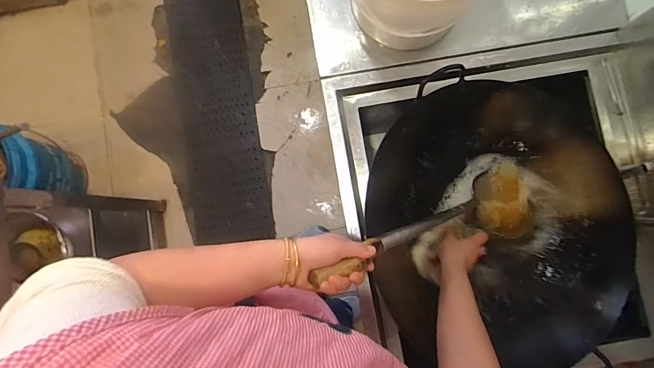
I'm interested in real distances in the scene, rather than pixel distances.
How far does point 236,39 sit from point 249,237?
77.5cm

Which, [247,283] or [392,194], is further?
[392,194]

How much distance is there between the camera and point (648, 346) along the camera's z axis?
2.015 feet

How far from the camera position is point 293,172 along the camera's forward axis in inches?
55.58

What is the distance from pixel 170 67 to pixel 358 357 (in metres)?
1.449

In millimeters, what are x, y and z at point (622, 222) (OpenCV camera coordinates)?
(514, 66, 638)

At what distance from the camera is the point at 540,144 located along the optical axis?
28.11 inches

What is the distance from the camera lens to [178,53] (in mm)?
1488

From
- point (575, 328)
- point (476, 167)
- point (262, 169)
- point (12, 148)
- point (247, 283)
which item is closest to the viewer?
point (247, 283)

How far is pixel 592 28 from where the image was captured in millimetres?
642

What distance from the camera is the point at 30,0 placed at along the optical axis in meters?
1.428

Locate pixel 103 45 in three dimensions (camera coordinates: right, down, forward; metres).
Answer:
(-0.845, -0.526, 1.470)

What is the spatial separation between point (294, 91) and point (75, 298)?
123.8 cm

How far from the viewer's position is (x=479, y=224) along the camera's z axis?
2.420ft

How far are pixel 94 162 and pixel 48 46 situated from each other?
0.480 m

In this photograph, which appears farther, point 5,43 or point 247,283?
point 5,43

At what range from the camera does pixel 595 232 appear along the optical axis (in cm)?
66.9

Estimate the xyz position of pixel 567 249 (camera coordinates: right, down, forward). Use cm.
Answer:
(44.9, 12.2, 69.0)

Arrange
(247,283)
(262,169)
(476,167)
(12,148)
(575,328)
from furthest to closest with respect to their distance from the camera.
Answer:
1. (262,169)
2. (12,148)
3. (476,167)
4. (575,328)
5. (247,283)

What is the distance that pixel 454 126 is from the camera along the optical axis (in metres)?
0.730

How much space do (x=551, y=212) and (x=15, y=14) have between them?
188.8cm

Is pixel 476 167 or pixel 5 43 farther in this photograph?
pixel 5 43

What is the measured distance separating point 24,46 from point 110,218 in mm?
826
